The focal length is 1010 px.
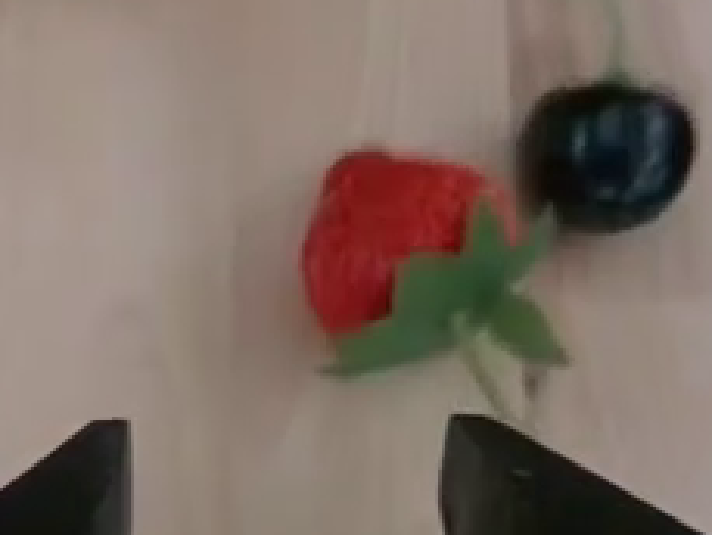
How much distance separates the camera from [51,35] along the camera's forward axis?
167mm

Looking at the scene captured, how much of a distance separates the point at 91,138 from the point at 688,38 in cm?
11.0

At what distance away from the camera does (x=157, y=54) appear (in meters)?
0.171

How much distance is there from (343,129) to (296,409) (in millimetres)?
49

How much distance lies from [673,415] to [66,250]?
4.10 inches

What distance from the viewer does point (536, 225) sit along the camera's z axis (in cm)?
17.2

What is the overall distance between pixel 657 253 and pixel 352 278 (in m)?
0.066

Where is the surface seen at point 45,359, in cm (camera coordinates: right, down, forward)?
(-4.9, 1.5, 15.4)

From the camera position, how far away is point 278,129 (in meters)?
0.173

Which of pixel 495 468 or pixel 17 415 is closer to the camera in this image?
pixel 495 468

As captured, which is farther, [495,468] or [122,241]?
[122,241]

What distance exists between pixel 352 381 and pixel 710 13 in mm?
97

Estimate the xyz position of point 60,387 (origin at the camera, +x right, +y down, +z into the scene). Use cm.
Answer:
(-4.7, 1.9, 15.4)

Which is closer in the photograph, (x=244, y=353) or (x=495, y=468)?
(x=495, y=468)

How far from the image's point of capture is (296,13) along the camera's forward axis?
0.587 feet

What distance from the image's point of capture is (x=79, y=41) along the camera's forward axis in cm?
16.8

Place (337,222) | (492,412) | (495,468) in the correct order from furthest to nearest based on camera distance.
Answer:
(492,412), (337,222), (495,468)

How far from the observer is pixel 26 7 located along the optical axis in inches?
6.57

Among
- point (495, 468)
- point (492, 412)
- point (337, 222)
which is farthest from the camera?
point (492, 412)

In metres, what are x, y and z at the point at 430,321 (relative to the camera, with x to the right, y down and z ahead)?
(0.010, 0.008, 0.143)

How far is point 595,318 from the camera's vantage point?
0.587ft

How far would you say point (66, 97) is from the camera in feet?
0.541
